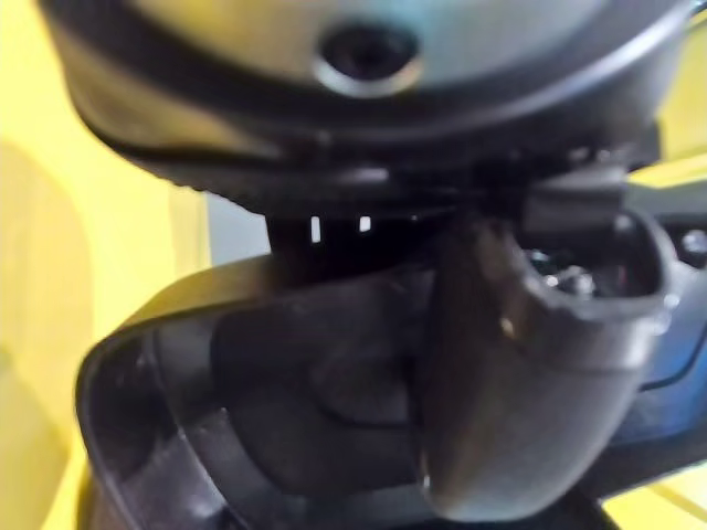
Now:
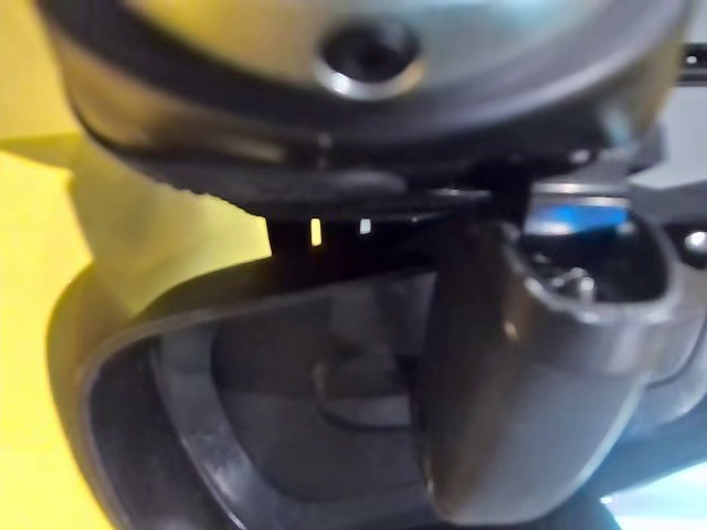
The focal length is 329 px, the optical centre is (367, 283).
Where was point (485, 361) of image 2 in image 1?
on the gripper
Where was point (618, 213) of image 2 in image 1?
moved
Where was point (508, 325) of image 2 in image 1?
on the gripper
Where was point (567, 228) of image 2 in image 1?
moved
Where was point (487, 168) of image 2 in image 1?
on the gripper
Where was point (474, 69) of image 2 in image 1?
moved
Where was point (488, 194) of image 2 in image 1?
on the gripper
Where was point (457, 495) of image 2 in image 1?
on the gripper
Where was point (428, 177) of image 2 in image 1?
on the gripper
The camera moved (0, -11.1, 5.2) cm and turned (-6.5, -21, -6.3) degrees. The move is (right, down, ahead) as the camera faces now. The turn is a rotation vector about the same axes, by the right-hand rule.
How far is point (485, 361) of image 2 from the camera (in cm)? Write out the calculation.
In image 1: it moves with the camera, so can't triangulate
Depth ≈ 5.8 cm
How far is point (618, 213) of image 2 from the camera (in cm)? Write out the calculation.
In image 1: it moved, so can't triangulate
Depth ≈ 5.3 cm
